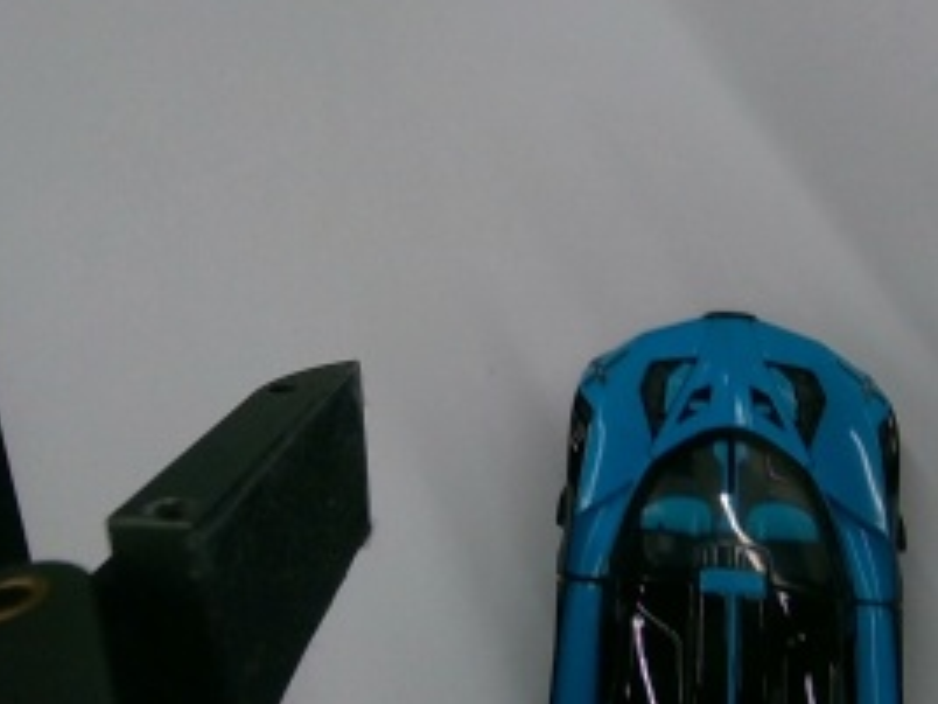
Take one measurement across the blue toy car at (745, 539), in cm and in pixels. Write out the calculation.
True size ~ 6.5 cm
Endpoints: (565, 539), (901, 539)
Size in pixels = 901 - 565 = 336 px
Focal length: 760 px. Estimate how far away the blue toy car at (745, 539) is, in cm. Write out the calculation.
Distance = focal length * true size / size in pixels = 760 * 6.5 / 336 = 14.7 cm
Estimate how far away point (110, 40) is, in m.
0.246
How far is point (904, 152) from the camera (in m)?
0.205
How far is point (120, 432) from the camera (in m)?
0.191
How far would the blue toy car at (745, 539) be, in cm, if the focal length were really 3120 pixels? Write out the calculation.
Distance = focal length * true size / size in pixels = 3120 * 6.5 / 336 = 60.4 cm
